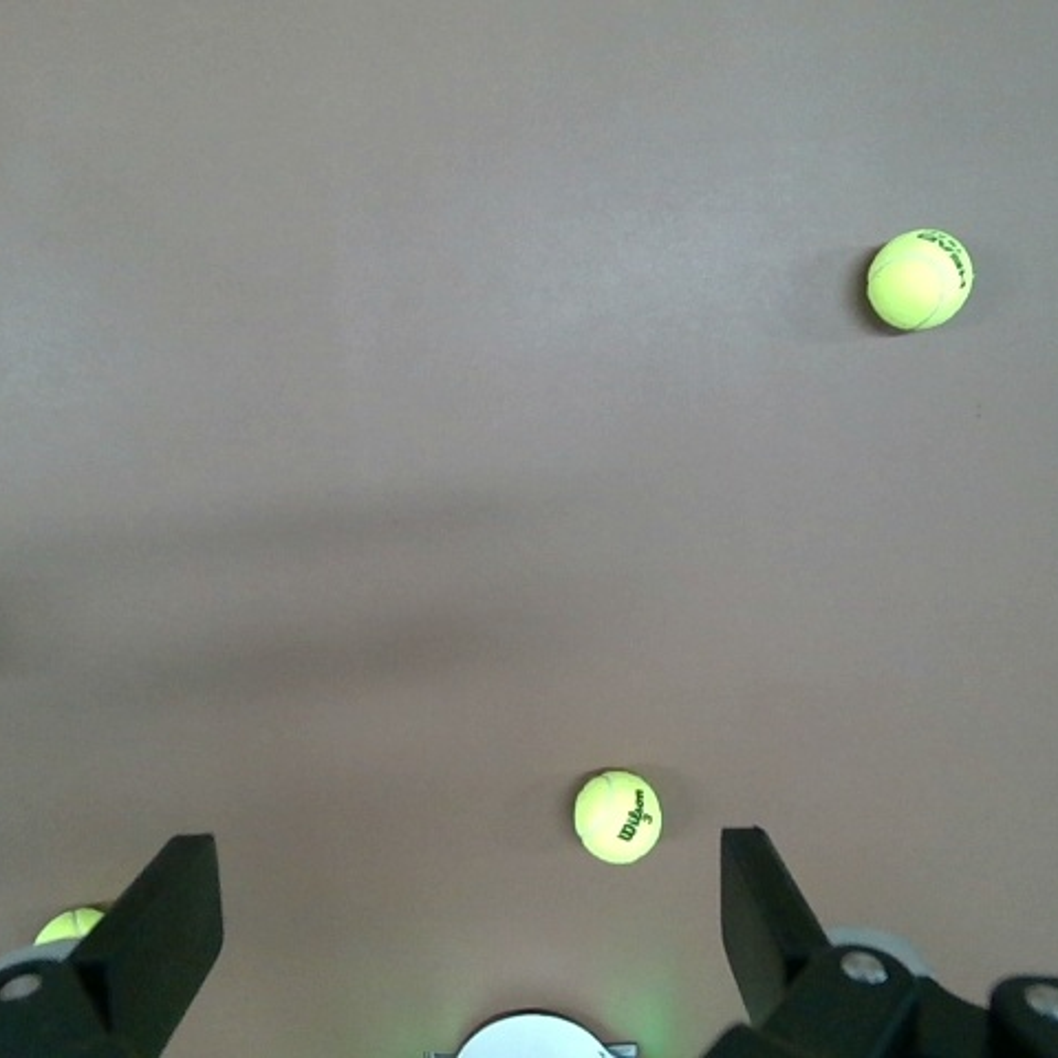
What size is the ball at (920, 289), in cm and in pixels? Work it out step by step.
Real size ≈ 6.5 cm
Edges: (920, 230), (920, 329)
Size in the image = 329 − 230 = 99 px
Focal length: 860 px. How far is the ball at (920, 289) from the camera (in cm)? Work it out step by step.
Depth = focal length × real size ÷ size in the image = 860 × 6.5 ÷ 99 = 56.5 cm
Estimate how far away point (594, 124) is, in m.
0.60
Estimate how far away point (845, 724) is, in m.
0.69
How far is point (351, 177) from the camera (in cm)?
60.8
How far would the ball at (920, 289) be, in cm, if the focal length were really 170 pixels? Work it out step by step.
Depth = focal length × real size ÷ size in the image = 170 × 6.5 ÷ 99 = 11.2 cm
